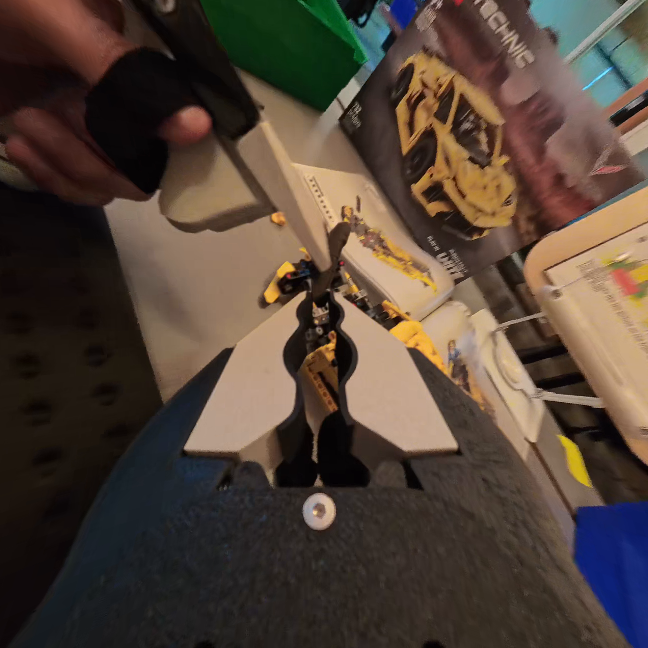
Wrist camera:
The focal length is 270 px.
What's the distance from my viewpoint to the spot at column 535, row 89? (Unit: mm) Roughly 359 mm from the viewpoint.
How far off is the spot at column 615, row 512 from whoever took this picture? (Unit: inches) Roughly 15.8 in.
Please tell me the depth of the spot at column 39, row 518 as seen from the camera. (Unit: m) Its depth is about 0.103 m.
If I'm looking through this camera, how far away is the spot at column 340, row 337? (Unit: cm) Approximately 10.3 cm.
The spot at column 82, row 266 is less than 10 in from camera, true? Yes.
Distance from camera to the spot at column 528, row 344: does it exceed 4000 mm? No.
